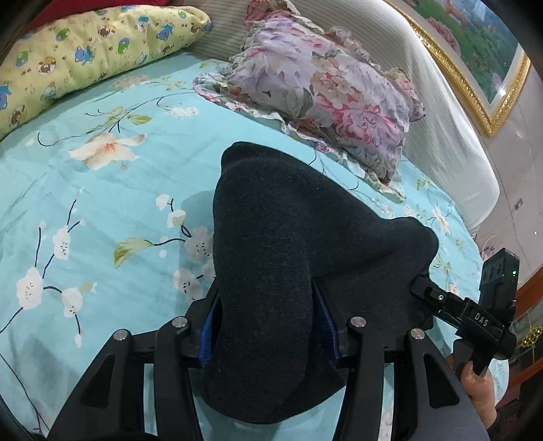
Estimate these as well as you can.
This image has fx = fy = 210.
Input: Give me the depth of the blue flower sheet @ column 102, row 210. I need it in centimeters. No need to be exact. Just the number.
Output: 11
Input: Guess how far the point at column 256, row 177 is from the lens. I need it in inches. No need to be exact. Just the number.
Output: 4
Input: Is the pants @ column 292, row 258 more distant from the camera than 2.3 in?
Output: Yes
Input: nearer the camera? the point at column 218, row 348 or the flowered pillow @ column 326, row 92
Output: point at column 218, row 348
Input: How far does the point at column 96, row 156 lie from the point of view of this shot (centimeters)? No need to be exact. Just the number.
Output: 13
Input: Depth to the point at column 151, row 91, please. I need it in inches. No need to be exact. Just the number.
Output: 9
